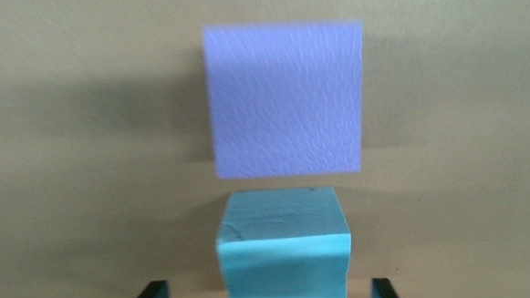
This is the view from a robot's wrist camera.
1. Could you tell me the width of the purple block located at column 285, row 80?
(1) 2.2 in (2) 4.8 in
1
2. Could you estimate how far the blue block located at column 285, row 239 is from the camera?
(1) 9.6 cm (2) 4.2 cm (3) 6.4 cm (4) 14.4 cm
4
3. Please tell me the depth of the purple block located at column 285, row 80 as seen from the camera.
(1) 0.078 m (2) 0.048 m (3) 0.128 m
3
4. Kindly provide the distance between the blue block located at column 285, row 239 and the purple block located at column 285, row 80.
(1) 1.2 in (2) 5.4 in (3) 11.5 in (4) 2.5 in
4
